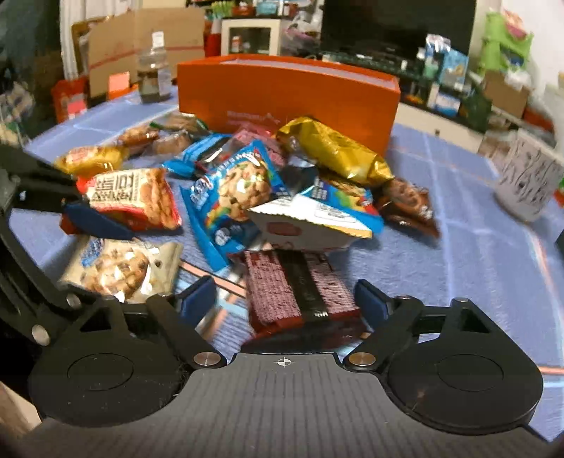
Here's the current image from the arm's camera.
1. In the wrist camera image, does the TV need to be moved right or left to be at the dark red wafer pack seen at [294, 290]?
left
2. If you start at the TV and move toward the dark red wafer pack in the picture, do you go down or up?
down
3. In camera-relative terms, what left/right, up/down and forward/back movement carries the TV seen at [396, 27] to the position of the yellow packet seen at [335, 152]? Use centimeters. No need to be exact. Count right and up and forward as positive.
-65, -117, -102
4. Would a robot that picked up the dark red wafer pack and carried it to the yellow packet need to move it farther from the camera or closer to the camera?
farther
